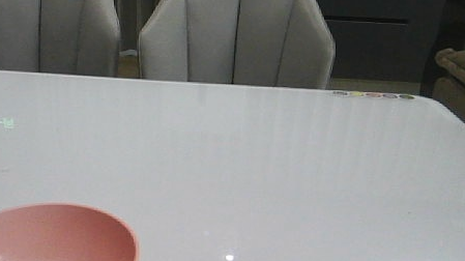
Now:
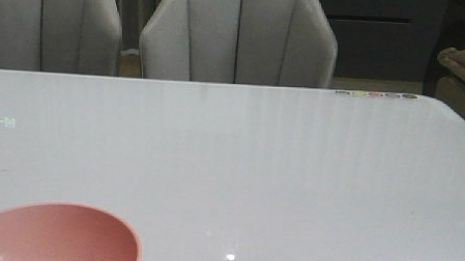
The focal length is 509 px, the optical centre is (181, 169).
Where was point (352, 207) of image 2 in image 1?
[349, 207]
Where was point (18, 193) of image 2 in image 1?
[16, 193]
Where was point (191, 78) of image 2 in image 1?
[189, 78]
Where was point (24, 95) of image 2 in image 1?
[22, 96]
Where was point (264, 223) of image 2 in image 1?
[262, 223]
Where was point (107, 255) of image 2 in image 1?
[105, 255]
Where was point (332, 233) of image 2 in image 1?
[330, 233]
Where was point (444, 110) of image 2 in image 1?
[442, 110]
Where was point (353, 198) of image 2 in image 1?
[350, 198]
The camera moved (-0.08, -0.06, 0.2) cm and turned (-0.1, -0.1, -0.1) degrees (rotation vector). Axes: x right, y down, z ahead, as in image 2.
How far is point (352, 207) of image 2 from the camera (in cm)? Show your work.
Match in image 1: (349, 207)
Lens distortion: small
Corrected for the turn = (349, 207) rotated by (0.1, 0.1, 0.1) degrees = (350, 206)
Disparity in x = 350 - 352 = -2 px, too small to triangulate
Estimated depth ≈ 52.6 cm
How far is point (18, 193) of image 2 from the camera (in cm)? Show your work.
Match in image 1: (16, 193)
Lens distortion: small
Corrected for the turn = (16, 193) rotated by (0.1, 0.1, 0.1) degrees = (17, 192)
Disparity in x = 17 - 18 = -1 px, too small to triangulate
Estimated depth ≈ 52.7 cm
